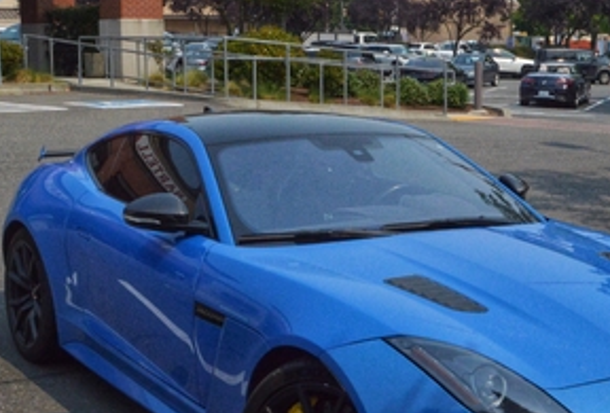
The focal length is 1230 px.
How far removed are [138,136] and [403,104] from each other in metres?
21.6

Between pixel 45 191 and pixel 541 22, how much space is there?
71.9 m

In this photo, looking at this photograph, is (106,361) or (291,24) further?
(291,24)

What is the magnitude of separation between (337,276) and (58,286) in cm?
225

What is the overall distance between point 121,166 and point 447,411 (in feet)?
9.31

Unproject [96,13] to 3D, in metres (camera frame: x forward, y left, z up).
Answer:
(33.04, 5.49, 5.10)

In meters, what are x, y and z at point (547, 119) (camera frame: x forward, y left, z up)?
(26.58, -5.30, 1.90)

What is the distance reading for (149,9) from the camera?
32.2 meters

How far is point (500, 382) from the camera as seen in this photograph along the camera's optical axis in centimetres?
369

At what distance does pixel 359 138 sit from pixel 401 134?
0.34 metres

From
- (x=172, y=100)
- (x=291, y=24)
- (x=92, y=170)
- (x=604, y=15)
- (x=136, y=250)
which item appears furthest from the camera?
(x=604, y=15)

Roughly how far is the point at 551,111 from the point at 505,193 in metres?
27.2

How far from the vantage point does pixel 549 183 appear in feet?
46.8

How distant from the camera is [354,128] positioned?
228 inches

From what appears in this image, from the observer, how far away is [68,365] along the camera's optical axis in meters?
6.56

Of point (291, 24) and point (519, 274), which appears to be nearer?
point (519, 274)

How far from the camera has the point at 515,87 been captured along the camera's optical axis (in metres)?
49.1

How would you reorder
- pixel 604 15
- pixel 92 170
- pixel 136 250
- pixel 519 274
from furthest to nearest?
pixel 604 15, pixel 92 170, pixel 136 250, pixel 519 274

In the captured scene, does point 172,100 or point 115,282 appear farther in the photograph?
point 172,100

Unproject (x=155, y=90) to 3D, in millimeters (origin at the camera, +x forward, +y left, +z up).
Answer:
(28147, 3358, 2635)

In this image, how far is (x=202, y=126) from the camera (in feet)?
18.6

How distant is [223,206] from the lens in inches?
198

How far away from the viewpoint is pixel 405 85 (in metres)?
27.5
